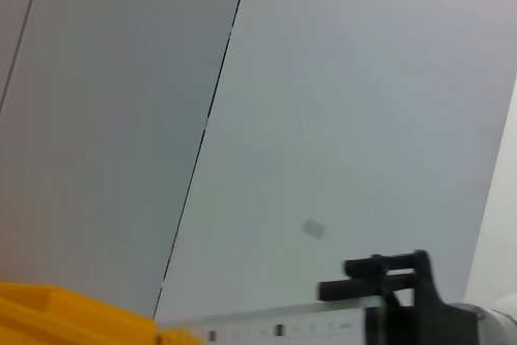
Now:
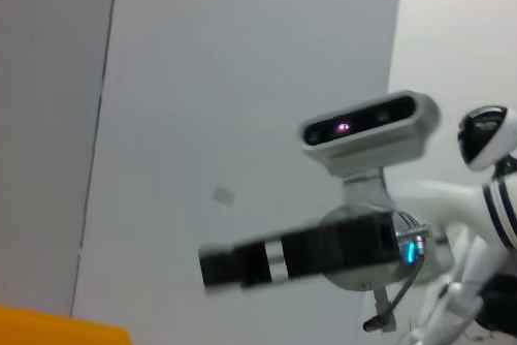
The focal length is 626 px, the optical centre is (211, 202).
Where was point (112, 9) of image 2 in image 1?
[233, 39]
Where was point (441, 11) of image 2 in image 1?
out of view
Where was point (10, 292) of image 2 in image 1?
[99, 292]
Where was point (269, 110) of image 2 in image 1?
[376, 150]
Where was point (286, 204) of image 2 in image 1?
[381, 247]
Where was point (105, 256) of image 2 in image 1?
[192, 274]
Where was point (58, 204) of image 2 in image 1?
[155, 215]
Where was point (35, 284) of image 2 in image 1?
[123, 289]
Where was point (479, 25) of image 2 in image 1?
out of view
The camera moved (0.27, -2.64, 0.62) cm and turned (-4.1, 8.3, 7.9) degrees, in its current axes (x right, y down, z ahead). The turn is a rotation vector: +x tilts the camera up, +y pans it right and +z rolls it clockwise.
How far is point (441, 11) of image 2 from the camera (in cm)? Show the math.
Same point in image 1: out of view, so can't triangulate
Estimated depth ≈ 219.2 cm
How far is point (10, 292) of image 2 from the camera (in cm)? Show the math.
Same point in image 1: (99, 292)
Lens distortion: small
Corrected for the turn = (99, 292) rotated by (4.1, -8.3, -7.9) degrees = (15, 270)
Shift in y = 270 - 292 = -22 px
Pixels from centre = 270 - 202 = 68 px
Depth = (focal length × move down - pixels from centre × move ahead) / shift = (626 × (-2.64) - 68 × 0.62) / (-22) = (-1652.64 - 42.16) / (-22) = -1694.8 / (-22) = 77.0 cm
